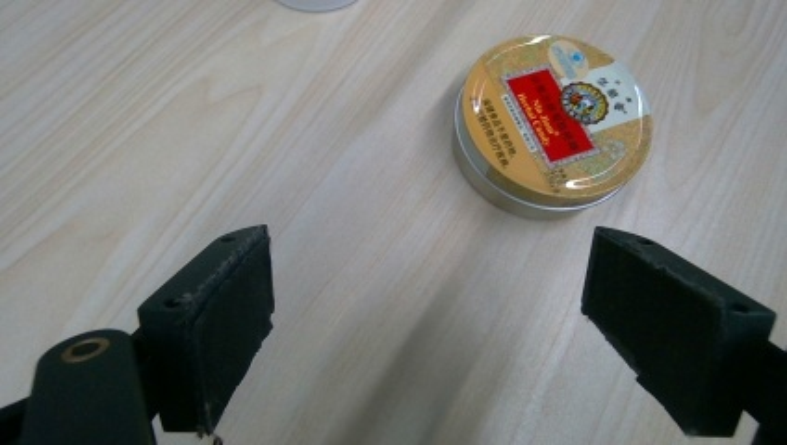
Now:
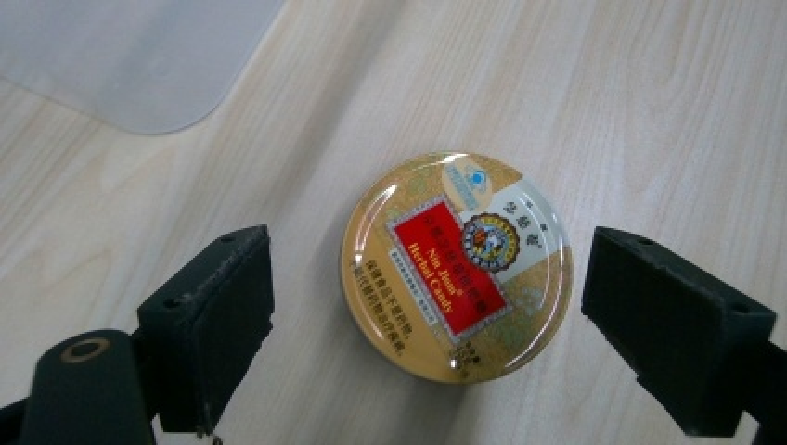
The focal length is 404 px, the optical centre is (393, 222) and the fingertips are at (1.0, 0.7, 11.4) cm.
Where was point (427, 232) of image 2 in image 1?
[533, 88]
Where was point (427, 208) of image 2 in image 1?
[535, 71]
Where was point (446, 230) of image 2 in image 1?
[549, 88]
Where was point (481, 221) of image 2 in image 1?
[577, 87]
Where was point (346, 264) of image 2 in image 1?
[467, 98]
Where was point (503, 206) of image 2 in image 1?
[597, 80]
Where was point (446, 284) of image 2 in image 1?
[546, 126]
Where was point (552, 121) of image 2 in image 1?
[643, 33]
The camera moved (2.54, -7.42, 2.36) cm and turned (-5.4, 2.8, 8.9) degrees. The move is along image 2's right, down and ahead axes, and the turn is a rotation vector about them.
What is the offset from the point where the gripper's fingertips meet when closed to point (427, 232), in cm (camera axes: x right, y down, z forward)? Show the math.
In image 1: (533, 88)
Lens distortion: small
With the camera's turn undone = (533, 88) rotated by (5.4, -2.8, -8.9) degrees = (490, 27)
Parallax in y = 27 − 232 = -205 px
Pixels from centre = 27 − 222 = -195 px
Depth = (focal length × move down − pixels from centre × move ahead) / parallax = (404 × (-7.42) − (-195) × 2.36) / (-205) = (-2997.68 − (-460.2)) / (-205) = -2537.48 / (-205) = 12.4 cm
Right of the camera = (x − centre x) × depth / focal length = (427 − 393) × 12.4 / 404 = 1.0 cm
Down from the camera = (y − centre y) × depth / focal length = (232 − 222) × 12.4 / 404 = 0.3 cm
Offset = (right, down, depth) − fingertips = (1.0, 0.3, 12.4) − (1.0, 0.7, 11.4) = (0.0, -0.4, 1.0) cm
If I closed now, would that point be between the fingertips? maybe
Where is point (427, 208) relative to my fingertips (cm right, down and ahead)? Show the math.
In image 1: (535, 71)
Lens distortion: small
With the camera's turn undone = (535, 71) rotated by (5.4, -2.8, -8.9) degrees = (490, 9)
Parallax in y = 9 − 208 = -199 px
Pixels from centre = 9 − 222 = -213 px
Depth = (focal length × move down − pixels from centre × move ahead) / parallax = (404 × (-7.42) − (-213) × 2.36) / (-199) = (-2997.68 − (-502.68)) / (-199) = -2495 / (-199) = 12.5 cm
Right of the camera = (x − centre x) × depth / focal length = (427 − 393) × 12.5 / 404 = 1.1 cm
Down from the camera = (y − centre y) × depth / focal length = (208 − 222) × 12.5 / 404 = -0.4 cm
Offset = (right, down, depth) − fingertips = (1.1, -0.4, 12.5) − (1.0, 0.7, 11.4) = (0.1, -1.1, 1.1) cm
If I closed now, would that point be between the fingertips? no
